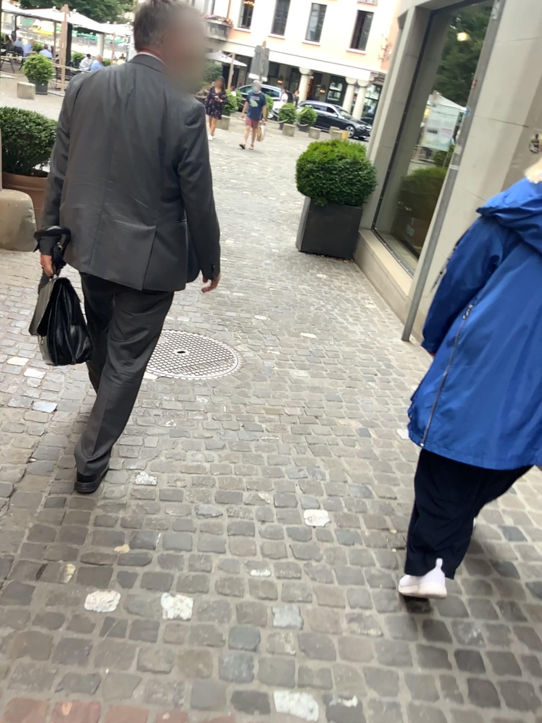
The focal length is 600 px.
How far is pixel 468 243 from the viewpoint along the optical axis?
5.75 ft

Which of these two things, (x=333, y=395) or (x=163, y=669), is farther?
(x=333, y=395)

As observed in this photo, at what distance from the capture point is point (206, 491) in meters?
2.30

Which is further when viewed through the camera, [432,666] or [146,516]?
[146,516]

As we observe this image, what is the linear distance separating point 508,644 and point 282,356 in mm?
2180

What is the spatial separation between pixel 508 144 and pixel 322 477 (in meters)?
2.35

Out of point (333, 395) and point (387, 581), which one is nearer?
point (387, 581)

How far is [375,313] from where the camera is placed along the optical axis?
4867 mm

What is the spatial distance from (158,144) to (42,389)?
1423 mm

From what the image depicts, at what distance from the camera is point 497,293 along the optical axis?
162 cm

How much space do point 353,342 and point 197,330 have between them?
1077 mm

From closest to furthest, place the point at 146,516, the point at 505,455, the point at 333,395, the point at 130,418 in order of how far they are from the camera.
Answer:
the point at 505,455 → the point at 146,516 → the point at 130,418 → the point at 333,395

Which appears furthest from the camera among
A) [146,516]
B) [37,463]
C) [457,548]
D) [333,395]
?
[333,395]

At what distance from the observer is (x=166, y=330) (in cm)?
382

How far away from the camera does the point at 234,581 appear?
1.87 m

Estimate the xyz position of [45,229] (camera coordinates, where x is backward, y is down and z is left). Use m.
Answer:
(-2.03, -0.42, 0.76)

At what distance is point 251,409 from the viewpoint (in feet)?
9.75

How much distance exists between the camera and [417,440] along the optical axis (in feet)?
5.93

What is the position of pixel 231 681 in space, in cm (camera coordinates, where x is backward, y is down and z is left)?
(-155, 85, 10)

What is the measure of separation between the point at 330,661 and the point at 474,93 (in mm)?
3615

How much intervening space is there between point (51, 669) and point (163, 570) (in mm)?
445

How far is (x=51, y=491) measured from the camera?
7.02 ft

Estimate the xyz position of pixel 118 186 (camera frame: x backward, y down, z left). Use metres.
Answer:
(-1.91, -0.53, 0.48)
